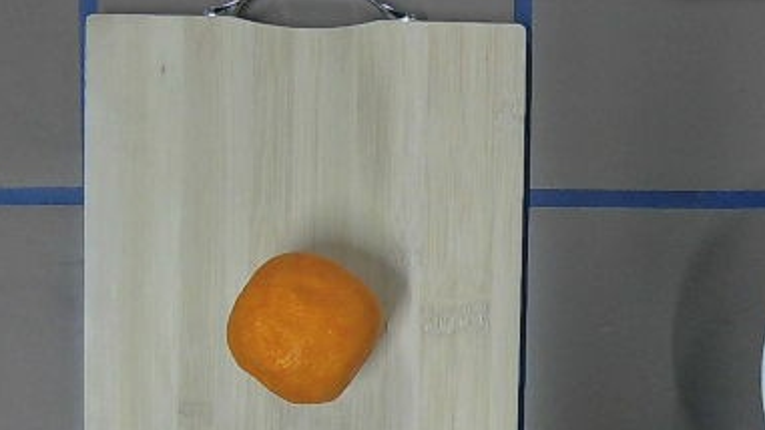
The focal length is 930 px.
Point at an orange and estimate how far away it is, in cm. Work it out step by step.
Location: (304, 324)
Edges: (261, 385), (346, 268)
Size in the image = √((346 − 261)² + (385 − 268)²) = 145 px
Real size ≈ 7.0 cm
Depth = focal length × real size ÷ size in the image = 930 × 7.0 ÷ 145 = 44.9 cm
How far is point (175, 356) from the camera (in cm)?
51.5
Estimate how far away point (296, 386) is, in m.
0.452
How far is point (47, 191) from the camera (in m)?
0.518
